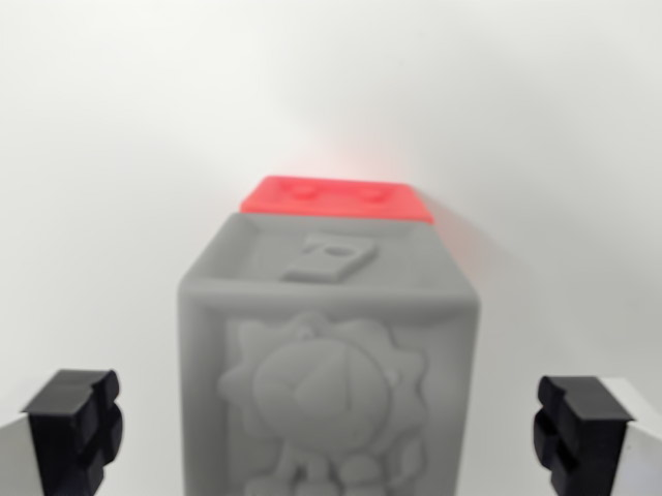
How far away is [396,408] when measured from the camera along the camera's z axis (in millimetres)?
102

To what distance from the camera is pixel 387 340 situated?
0.100 m

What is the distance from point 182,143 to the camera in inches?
7.34

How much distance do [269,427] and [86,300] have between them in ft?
0.430

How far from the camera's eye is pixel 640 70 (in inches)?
7.15

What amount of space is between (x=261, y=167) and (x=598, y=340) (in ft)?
0.488

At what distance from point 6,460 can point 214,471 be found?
0.121 feet

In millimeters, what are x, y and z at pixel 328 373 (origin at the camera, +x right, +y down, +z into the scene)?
(-2, 24, 101)

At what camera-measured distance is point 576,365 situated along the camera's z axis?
213mm

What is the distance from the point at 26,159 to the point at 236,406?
14.0cm

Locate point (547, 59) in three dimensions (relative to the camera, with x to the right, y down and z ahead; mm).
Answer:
(71, -65, 180)

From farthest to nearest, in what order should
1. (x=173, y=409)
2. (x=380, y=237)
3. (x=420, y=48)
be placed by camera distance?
(x=173, y=409) > (x=420, y=48) > (x=380, y=237)

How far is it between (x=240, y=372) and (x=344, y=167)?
10.6 centimetres

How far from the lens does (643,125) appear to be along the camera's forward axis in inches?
7.35

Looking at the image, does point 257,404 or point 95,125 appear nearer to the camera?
point 257,404

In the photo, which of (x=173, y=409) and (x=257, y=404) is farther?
(x=173, y=409)

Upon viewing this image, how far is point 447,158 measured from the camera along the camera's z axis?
0.621ft

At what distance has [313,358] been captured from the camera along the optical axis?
0.100 m

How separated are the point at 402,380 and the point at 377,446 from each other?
15 millimetres

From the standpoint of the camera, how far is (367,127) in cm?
18.6

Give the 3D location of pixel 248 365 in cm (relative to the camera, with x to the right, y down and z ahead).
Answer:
(-1.7, 2.2, 10.1)

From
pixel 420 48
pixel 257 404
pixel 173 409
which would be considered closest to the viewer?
pixel 257 404

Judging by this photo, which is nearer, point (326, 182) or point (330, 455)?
point (330, 455)
